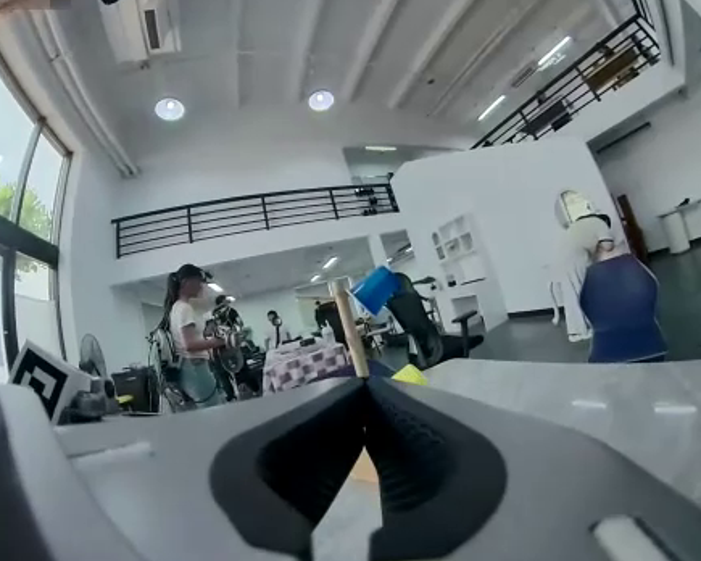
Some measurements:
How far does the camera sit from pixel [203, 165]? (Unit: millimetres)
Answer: 4609 mm
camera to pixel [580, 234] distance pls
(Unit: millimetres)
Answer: 2143 mm
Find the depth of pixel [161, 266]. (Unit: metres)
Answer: 4.080 m
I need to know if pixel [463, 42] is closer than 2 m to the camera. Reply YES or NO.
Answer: NO
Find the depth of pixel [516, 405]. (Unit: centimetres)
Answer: 40.1 cm
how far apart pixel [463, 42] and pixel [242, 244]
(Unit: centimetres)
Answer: 698.0 cm
